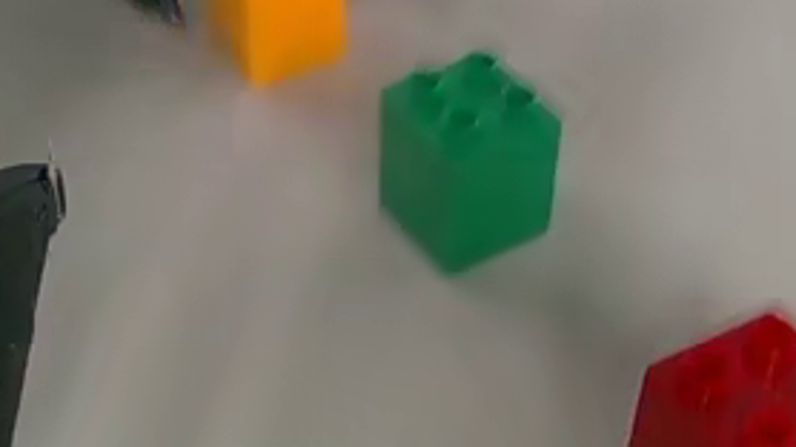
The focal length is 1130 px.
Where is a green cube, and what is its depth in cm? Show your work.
Position in the image: (468, 136)
Endpoints: (471, 55), (471, 265)
Size in the image = 265 - 55 = 210 px
Physical size: about 5.0 cm
Distance = focal length * physical size / size in the image = 1130 * 5.0 / 210 = 26.9 cm
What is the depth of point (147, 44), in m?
0.34
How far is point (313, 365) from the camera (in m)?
0.25
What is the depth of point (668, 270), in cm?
27.0
